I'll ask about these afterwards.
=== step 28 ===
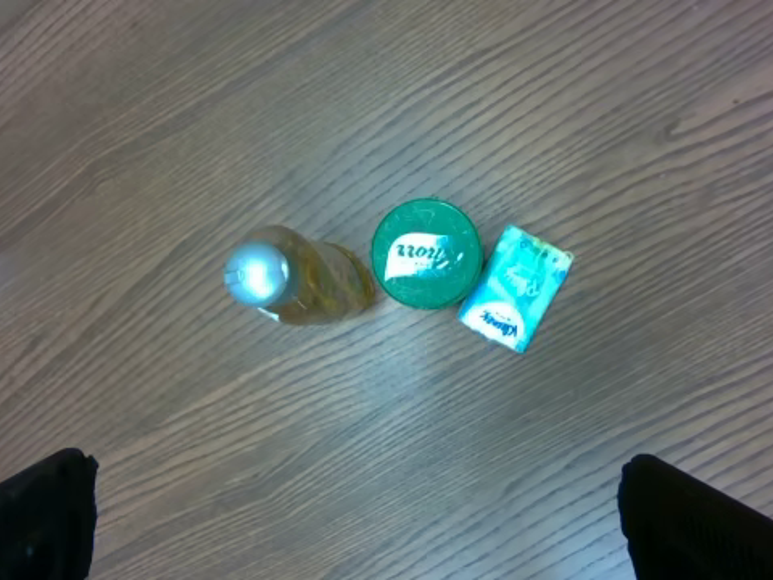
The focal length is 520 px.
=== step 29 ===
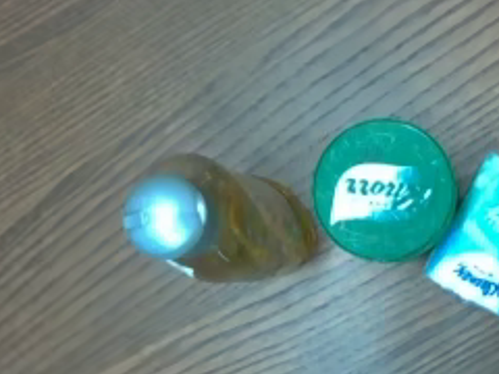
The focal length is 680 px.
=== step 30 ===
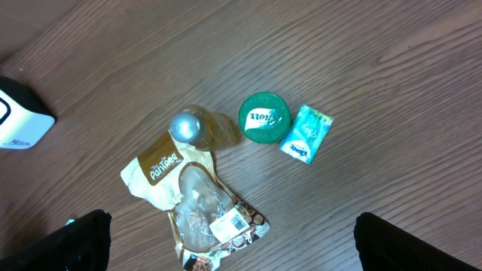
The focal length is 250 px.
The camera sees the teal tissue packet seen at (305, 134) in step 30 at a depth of 35 cm.
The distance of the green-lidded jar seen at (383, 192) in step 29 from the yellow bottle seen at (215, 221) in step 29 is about 9 cm.
